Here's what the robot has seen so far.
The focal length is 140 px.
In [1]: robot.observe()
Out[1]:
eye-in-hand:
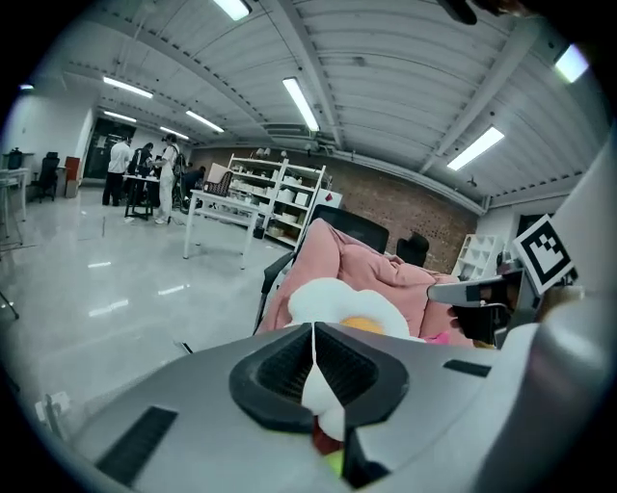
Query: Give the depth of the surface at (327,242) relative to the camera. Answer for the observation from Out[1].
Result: 1.3 ft
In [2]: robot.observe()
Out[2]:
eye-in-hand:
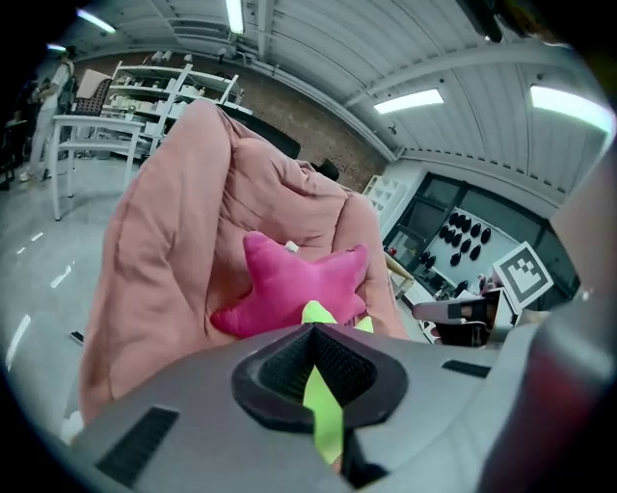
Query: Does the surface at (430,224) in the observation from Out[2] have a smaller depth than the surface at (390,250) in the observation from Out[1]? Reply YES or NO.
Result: YES
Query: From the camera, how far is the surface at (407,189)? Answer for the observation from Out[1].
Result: 9.3 ft
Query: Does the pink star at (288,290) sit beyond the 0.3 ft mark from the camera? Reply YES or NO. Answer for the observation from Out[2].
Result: YES
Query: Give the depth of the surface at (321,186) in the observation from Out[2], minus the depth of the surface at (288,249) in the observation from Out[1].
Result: -9.6 ft
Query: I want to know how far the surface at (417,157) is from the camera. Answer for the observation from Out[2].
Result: 8.2 ft
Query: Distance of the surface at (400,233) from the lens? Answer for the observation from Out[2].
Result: 10.2 ft
